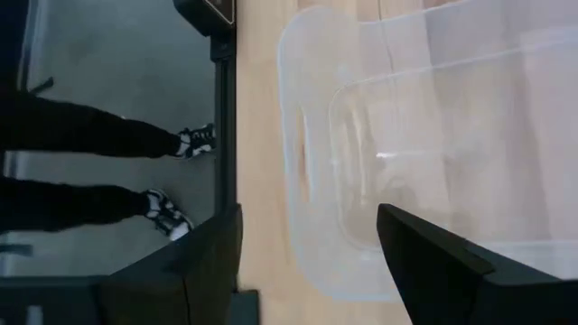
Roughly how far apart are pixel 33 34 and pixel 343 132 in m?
2.293

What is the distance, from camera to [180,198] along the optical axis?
118.3 cm

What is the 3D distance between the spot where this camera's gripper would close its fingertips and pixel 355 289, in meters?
0.111

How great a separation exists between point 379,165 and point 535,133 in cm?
9.2

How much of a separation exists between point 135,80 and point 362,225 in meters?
1.484

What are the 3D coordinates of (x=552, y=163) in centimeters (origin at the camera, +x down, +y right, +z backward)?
(-0.1, 15.5, -16.8)

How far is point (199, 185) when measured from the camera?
1.162 m

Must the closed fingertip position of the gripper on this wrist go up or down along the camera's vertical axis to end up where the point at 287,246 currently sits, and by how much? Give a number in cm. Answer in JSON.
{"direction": "down", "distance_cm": 4.0}

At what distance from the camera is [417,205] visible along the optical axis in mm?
188

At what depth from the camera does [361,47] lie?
216 mm

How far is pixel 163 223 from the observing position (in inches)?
43.03

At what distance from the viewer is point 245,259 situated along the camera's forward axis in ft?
0.726

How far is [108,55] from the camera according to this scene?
1.480 metres

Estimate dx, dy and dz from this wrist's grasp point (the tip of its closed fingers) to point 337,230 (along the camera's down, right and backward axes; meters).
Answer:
(0.027, 0.025, -0.093)

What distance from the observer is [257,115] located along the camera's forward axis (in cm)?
23.6

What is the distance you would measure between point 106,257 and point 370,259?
140.3 centimetres

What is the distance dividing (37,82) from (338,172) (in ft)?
6.881

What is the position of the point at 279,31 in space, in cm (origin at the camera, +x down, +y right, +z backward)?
(-11.1, -0.5, -24.2)

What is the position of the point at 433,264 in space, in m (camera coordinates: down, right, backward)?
(0.025, 0.037, -0.073)

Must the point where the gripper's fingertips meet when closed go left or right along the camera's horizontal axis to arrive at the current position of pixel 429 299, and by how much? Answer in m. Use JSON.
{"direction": "right", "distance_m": 0.027}

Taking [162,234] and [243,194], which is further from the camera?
[162,234]

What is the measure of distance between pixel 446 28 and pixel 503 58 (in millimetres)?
41

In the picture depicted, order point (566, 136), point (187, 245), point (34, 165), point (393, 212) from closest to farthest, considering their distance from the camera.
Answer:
point (187, 245), point (393, 212), point (566, 136), point (34, 165)

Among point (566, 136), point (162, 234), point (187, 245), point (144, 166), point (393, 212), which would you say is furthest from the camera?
point (144, 166)

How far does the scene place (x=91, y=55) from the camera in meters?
1.525

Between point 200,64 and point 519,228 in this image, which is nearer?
point 519,228

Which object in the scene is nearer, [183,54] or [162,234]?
[162,234]
